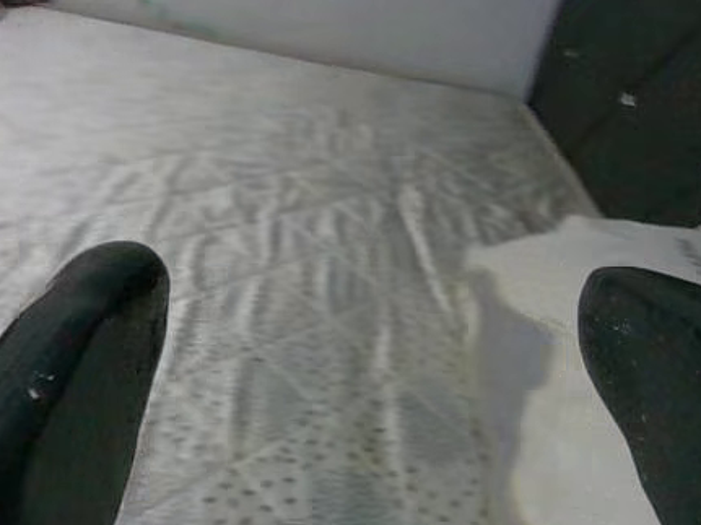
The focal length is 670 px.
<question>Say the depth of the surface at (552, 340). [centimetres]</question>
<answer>About 55.4 cm from the camera.</answer>
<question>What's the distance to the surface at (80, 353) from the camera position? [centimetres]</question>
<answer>Looks like 7.0 cm.</answer>
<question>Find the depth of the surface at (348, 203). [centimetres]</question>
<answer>Somewhere near 93.2 cm.</answer>
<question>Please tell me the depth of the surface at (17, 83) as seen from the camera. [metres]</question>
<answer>1.028 m or so.</answer>
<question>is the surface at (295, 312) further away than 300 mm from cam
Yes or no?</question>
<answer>Yes.</answer>
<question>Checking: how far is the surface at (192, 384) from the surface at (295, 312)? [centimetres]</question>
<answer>It's about 15.3 cm.</answer>
